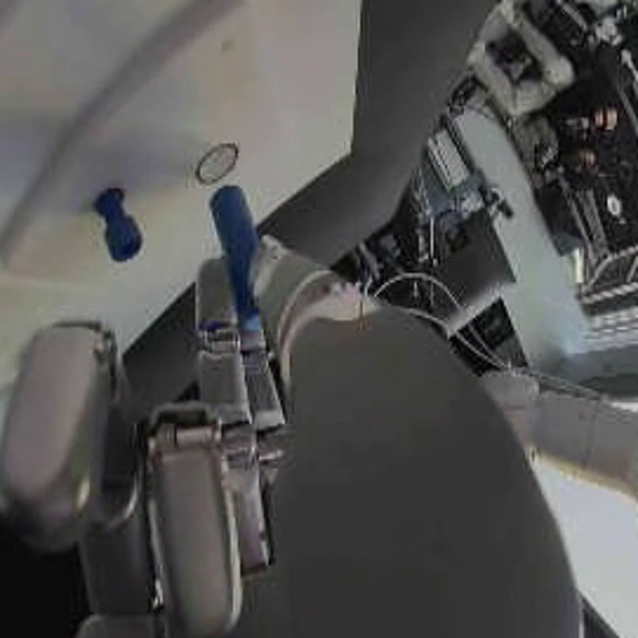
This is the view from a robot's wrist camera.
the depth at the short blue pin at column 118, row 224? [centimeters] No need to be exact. 10cm
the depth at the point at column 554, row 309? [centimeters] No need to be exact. 258cm
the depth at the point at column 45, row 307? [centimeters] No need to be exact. 12cm
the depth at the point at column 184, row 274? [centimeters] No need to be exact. 22cm
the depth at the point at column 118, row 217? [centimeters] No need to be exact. 10cm
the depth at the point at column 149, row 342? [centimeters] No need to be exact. 29cm
